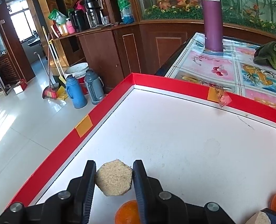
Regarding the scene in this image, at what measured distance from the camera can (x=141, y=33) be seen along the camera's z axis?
133.2cm

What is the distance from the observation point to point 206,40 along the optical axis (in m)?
0.445

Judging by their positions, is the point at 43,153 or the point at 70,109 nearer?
the point at 43,153

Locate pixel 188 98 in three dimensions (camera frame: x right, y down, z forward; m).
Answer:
(0.077, -0.022, 0.236)

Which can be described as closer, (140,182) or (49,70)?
(140,182)

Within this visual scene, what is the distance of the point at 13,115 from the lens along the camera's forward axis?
178.2 centimetres

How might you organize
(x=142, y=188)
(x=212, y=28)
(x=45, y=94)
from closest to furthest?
(x=142, y=188) → (x=212, y=28) → (x=45, y=94)

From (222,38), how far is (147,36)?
40.33 inches

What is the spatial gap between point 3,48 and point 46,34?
2.268 m

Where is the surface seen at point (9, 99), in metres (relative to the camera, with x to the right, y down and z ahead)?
(-2.322, -0.280, 2.275)

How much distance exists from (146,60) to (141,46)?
14.7cm

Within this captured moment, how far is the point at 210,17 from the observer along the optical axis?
0.383 meters

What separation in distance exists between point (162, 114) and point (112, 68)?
1.401 m

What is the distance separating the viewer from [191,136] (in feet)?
0.603

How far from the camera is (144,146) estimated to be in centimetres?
17.7

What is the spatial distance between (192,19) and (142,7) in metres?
0.446

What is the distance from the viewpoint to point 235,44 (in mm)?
486

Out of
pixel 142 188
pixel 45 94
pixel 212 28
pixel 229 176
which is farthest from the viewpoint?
pixel 45 94

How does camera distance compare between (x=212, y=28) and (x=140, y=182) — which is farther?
(x=212, y=28)

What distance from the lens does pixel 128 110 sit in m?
0.227

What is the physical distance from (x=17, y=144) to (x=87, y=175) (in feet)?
5.667

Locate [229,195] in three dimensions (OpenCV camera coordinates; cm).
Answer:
(9.1, 7.6, 12.0)

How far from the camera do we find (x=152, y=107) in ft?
0.753
